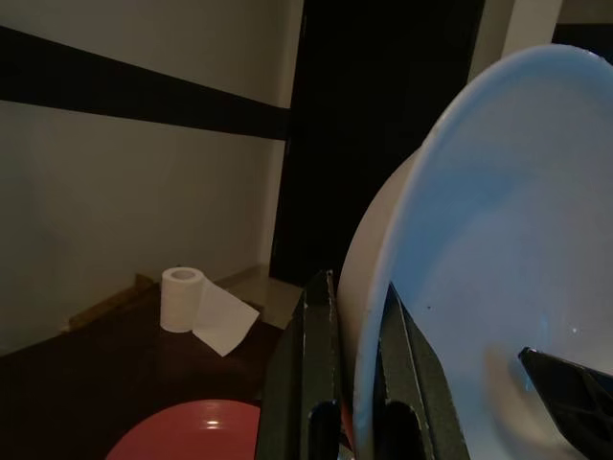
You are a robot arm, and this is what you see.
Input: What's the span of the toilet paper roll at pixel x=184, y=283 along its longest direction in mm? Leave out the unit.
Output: 116
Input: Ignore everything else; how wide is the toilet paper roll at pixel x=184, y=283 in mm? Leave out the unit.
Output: 65
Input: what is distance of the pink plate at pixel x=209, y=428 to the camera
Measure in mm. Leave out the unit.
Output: 464
